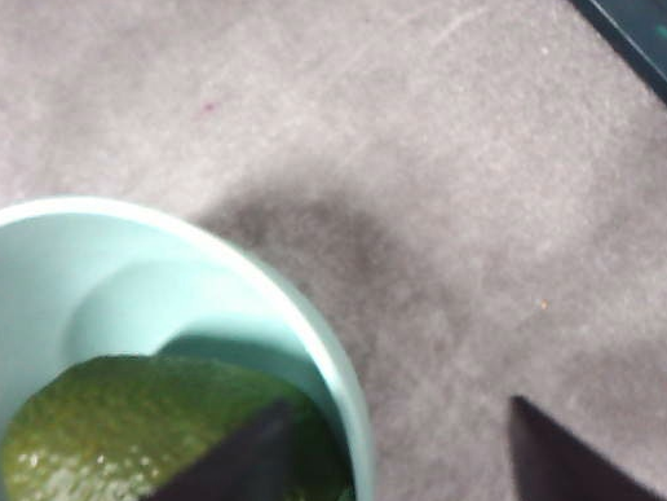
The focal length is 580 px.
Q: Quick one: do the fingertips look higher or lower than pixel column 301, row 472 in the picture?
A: higher
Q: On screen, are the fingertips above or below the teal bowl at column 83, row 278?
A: below
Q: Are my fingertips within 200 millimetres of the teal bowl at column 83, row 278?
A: yes
